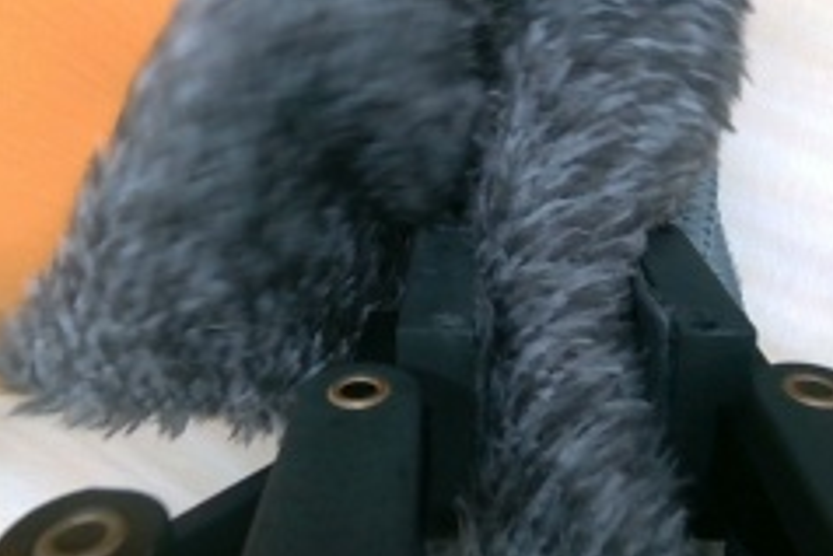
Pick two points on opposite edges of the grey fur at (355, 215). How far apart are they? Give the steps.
True span ≈ 8.3 cm
Edge pixels: (74, 211), (711, 222)
Apparent span = sqrt((711 - 74)^2 + (222 - 211)^2) = 637 px
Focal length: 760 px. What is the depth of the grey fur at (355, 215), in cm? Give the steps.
Depth = focal length * true span / apparent span = 760 * 8.3 / 637 = 9.9 cm
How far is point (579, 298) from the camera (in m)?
0.085
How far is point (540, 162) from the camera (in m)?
0.092
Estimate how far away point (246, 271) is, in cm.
10.1
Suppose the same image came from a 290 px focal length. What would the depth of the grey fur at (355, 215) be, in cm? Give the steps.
Depth = focal length * true span / apparent span = 290 * 8.3 / 637 = 3.8 cm
